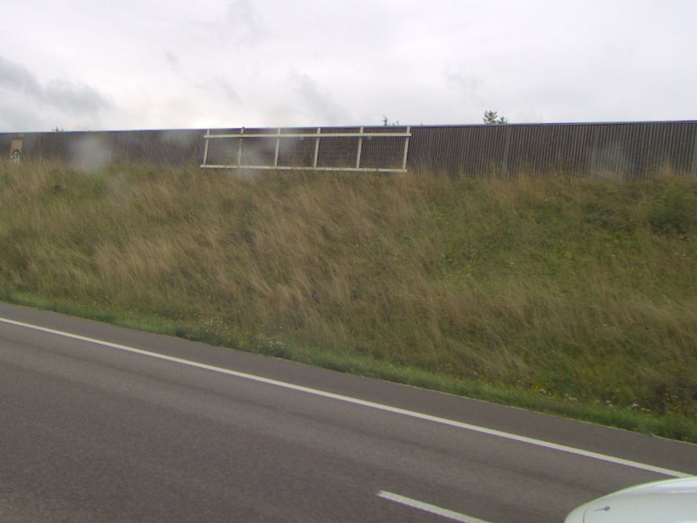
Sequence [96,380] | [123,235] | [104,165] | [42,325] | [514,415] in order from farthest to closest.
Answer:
[104,165]
[123,235]
[42,325]
[514,415]
[96,380]

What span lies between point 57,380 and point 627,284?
1490 centimetres

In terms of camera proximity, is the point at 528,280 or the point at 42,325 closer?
the point at 42,325

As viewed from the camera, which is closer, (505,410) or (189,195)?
(505,410)

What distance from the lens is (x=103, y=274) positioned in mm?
22002

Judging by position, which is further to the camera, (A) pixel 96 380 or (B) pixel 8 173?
(B) pixel 8 173

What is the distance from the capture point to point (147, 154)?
3249 centimetres

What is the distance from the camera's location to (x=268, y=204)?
2471 centimetres

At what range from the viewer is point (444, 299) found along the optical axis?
17668 millimetres

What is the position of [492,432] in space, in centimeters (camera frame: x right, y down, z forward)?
(187, 217, 849)

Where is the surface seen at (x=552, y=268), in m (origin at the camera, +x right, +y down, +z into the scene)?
(5.77, 0.20, 18.92)

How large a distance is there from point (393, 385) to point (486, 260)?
28.6 feet

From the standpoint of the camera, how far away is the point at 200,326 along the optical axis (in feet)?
52.3

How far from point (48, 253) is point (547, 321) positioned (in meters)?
18.4

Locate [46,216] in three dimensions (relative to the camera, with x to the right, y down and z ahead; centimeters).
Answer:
(-1382, -201, 2757)

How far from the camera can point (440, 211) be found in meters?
22.3

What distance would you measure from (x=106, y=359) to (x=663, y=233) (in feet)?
52.7

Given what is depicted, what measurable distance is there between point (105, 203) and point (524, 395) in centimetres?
2145

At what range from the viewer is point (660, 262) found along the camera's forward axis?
18194mm

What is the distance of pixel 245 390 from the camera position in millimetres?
8672

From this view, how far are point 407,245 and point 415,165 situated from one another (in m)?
6.45

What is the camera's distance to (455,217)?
22.0 meters

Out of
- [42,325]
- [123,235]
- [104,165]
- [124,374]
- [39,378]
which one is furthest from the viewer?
[104,165]
